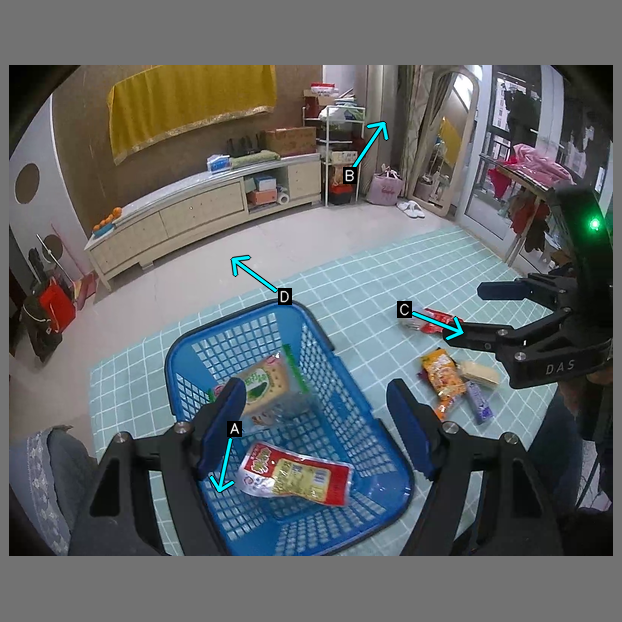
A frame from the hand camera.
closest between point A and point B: point A
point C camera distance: 13.0 centimeters
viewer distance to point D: 122.7 centimeters
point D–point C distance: 127.2 centimeters
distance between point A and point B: 205.2 centimeters
